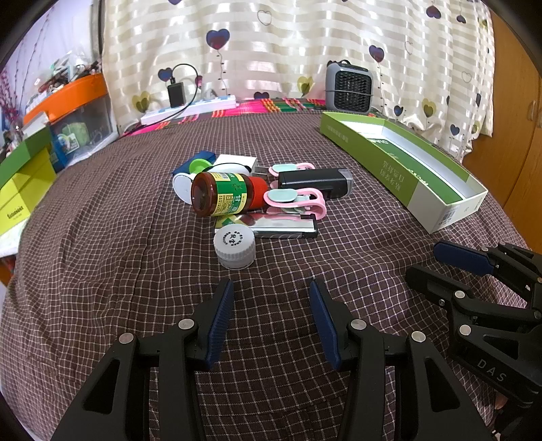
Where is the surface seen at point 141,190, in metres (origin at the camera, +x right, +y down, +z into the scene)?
(-0.147, -0.046, 0.203)

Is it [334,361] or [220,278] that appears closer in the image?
[334,361]

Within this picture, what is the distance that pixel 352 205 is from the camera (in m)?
0.182

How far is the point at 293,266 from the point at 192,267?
68mm

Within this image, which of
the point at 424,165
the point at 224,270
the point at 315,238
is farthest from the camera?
the point at 424,165

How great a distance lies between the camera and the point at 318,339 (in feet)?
0.341

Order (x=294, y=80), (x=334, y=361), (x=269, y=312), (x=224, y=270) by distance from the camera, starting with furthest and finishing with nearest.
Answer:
1. (x=294, y=80)
2. (x=224, y=270)
3. (x=269, y=312)
4. (x=334, y=361)

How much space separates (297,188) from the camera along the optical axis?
0.553 ft

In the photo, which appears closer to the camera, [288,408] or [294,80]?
[288,408]

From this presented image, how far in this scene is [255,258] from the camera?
14.3 cm

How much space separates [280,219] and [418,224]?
0.441ft

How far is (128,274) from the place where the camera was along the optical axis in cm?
12.4

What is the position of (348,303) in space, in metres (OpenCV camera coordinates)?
(0.048, 0.045, 0.117)

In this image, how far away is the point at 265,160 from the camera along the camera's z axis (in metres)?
0.239

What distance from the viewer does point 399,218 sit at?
0.170 meters

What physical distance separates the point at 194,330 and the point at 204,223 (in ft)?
0.357

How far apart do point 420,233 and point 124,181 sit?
347 mm

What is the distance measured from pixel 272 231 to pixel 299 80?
0.573m

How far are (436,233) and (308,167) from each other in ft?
0.474

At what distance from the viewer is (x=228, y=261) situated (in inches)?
5.09

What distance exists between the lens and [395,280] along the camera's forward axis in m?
0.124

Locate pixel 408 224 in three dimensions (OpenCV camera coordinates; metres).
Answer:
(0.130, -0.006, 0.166)

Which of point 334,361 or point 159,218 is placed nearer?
point 334,361
